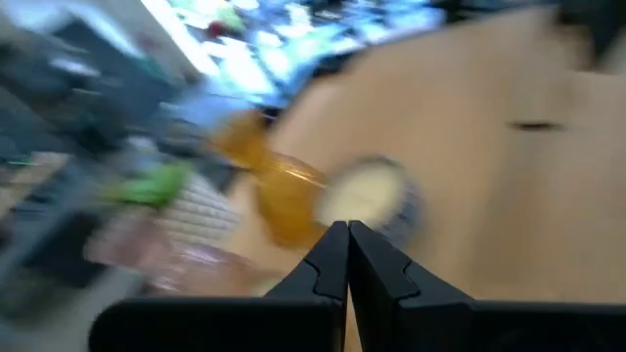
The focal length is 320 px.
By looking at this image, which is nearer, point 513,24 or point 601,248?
point 601,248

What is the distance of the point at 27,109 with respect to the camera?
2.793 metres

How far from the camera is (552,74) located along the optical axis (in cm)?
44.0

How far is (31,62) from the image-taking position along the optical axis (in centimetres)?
282.4

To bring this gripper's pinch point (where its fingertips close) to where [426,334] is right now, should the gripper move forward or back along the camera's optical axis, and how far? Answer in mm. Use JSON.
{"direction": "back", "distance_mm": 64}

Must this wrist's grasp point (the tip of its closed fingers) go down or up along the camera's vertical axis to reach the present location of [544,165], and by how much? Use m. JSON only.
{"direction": "up", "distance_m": 0.034}

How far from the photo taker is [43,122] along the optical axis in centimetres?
286.0

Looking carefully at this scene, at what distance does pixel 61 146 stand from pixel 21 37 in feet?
3.304

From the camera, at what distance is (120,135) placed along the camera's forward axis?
3.224 m

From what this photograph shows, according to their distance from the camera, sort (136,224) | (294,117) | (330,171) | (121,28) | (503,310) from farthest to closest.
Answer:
(121,28)
(294,117)
(330,171)
(136,224)
(503,310)

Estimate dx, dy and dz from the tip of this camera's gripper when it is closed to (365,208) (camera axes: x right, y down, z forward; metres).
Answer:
(0.021, 0.000, 0.093)

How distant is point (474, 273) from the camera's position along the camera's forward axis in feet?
1.013

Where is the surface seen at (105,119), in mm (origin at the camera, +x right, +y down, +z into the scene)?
(-2119, -600, 3152)

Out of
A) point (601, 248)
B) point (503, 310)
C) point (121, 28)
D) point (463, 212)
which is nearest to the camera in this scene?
point (503, 310)

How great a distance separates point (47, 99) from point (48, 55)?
0.415 metres

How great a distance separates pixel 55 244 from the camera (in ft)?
8.572

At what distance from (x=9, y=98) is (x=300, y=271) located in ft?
12.589

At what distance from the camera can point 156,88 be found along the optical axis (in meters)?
3.465

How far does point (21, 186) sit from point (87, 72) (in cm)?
121.6

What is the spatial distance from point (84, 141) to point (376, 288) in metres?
3.768

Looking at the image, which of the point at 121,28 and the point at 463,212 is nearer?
the point at 463,212

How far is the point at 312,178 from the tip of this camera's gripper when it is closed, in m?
0.126

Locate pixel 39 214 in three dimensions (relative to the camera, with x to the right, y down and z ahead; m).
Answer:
(-2.383, 0.304, 2.699)

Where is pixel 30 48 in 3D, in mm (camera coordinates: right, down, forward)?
(-2576, -1184, 2833)

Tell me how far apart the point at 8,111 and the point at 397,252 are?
383.5cm

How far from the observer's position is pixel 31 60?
2.824 meters

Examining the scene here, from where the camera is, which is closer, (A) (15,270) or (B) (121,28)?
(A) (15,270)
